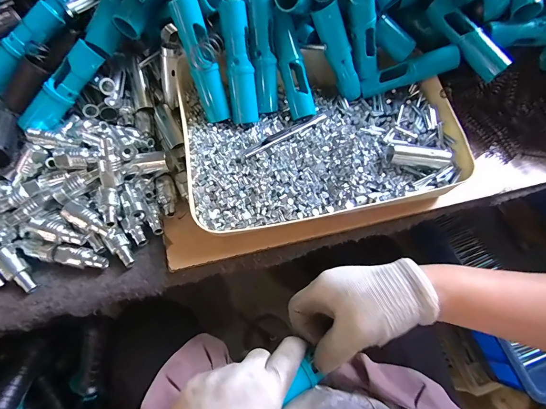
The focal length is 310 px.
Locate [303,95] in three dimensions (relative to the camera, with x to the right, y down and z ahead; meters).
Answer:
(0.036, -0.128, 0.365)

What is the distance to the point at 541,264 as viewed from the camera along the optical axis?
2.088 feet

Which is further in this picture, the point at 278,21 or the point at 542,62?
the point at 542,62

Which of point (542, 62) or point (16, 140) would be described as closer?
point (16, 140)

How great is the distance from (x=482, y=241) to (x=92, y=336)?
774mm

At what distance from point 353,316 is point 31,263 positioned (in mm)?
329

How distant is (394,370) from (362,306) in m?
0.27

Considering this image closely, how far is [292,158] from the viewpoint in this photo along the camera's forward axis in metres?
0.35

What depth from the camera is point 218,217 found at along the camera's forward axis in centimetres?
31.5

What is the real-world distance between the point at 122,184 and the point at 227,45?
18.9 cm

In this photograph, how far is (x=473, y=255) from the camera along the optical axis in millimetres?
689

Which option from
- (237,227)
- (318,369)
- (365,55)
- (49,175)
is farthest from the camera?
(365,55)

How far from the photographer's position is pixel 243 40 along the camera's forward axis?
332 millimetres

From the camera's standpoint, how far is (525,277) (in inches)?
9.93

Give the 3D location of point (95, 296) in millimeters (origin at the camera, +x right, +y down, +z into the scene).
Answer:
(-189, 99, 323)

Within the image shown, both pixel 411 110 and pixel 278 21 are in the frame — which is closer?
pixel 278 21

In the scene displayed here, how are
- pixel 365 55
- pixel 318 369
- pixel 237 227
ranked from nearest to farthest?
pixel 318 369 < pixel 237 227 < pixel 365 55

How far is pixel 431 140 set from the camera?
1.267 feet

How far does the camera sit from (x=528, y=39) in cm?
37.8

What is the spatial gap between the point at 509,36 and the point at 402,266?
336mm

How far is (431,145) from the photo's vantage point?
38.1 centimetres

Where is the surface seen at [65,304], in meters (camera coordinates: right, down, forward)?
(-0.217, 0.105, 0.319)

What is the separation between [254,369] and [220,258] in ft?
0.44
